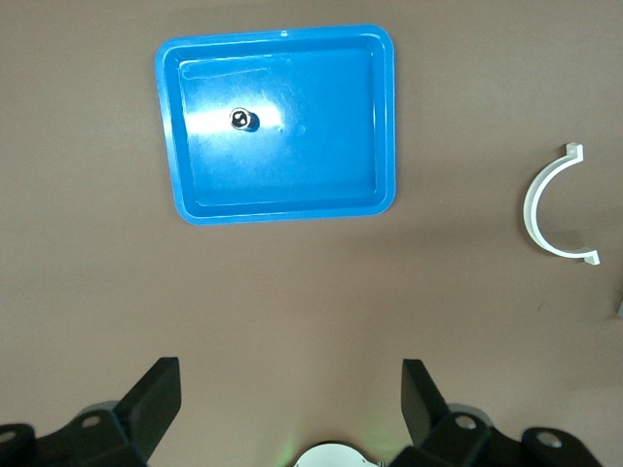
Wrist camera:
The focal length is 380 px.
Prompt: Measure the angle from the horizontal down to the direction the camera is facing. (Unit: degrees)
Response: 76°.

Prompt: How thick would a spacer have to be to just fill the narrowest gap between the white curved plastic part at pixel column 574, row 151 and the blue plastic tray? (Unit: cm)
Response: 20.8 centimetres.

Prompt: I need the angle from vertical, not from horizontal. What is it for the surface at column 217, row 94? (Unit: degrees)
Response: 90°.

